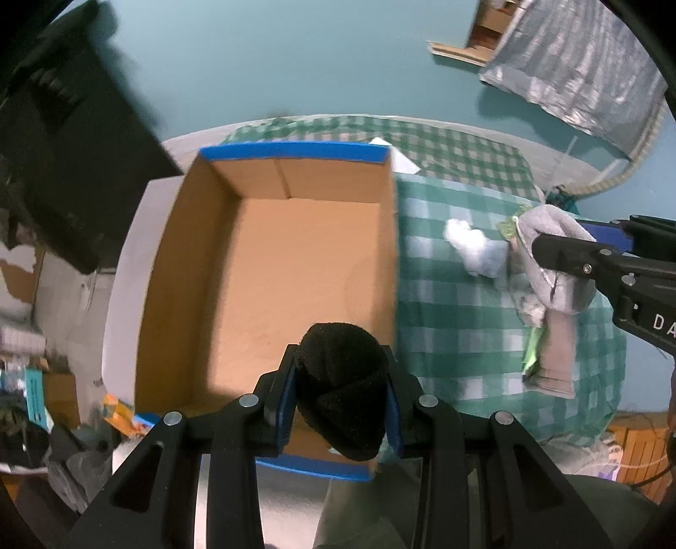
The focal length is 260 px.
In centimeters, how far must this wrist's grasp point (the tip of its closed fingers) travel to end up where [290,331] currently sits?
17.6

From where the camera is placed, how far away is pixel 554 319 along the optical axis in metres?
0.221

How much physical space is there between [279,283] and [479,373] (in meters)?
0.278

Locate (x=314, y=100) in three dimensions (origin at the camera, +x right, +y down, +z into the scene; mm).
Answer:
(-72, -608, 698)

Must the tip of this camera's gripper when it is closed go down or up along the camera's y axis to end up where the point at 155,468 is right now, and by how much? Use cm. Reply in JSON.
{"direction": "down", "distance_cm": 1.9}

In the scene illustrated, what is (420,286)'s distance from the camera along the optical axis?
0.308 metres

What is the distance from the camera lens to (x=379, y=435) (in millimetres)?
95

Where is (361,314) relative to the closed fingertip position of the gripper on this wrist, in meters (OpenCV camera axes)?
(0.029, 0.001, 0.170)

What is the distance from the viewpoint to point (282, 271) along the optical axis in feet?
1.041

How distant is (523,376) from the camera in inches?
10.60

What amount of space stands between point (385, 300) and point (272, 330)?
145mm

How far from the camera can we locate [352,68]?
568 millimetres

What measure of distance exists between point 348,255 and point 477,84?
2.554ft

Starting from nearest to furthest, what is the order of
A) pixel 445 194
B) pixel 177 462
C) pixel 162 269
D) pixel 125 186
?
pixel 177 462 < pixel 162 269 < pixel 445 194 < pixel 125 186

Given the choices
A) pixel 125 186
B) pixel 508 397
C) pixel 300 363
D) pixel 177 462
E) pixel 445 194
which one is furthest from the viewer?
pixel 125 186

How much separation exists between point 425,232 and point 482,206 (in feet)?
0.383

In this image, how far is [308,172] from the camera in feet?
0.942

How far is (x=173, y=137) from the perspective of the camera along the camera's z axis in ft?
2.546

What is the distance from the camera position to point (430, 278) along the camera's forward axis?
31.0 centimetres

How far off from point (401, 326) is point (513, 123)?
95.5cm

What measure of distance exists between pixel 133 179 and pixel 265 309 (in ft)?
2.795

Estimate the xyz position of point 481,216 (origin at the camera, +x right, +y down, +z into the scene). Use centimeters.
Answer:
(21.6, -10.2, 33.5)

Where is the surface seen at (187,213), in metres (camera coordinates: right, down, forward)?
(-0.170, -0.081, 0.253)

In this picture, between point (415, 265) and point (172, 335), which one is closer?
point (172, 335)

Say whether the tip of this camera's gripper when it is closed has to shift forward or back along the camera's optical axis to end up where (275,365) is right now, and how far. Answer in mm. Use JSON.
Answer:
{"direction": "forward", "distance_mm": 155}

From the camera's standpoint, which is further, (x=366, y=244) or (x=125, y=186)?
(x=125, y=186)

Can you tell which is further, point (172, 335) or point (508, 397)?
point (508, 397)
